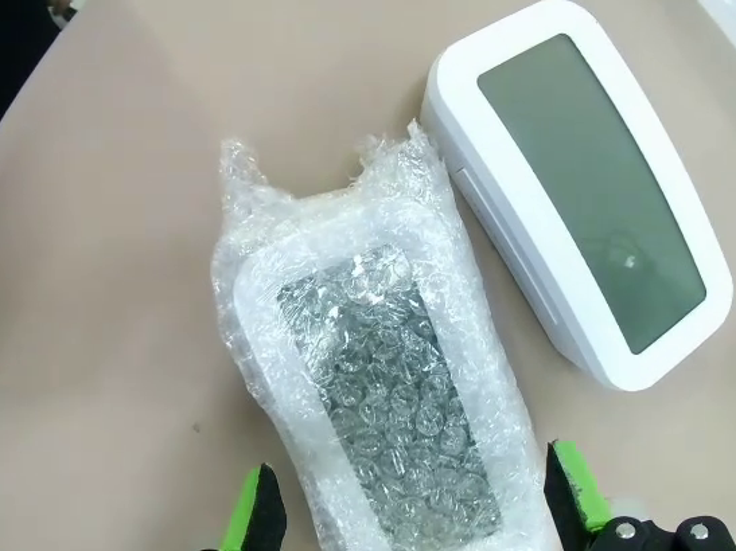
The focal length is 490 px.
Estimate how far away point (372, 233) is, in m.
0.142
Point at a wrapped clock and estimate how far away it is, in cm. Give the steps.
Location: (382, 418)
Edges: (266, 409), (494, 333)
Size in pixels = √((494 − 266)² + (409 − 333)²) = 240 px
Actual size ≈ 7.7 cm
Distance = focal length × actual size ÷ size in pixels = 490 × 7.7 ÷ 240 = 15.7 cm
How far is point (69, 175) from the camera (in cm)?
18.1
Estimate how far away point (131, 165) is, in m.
0.182
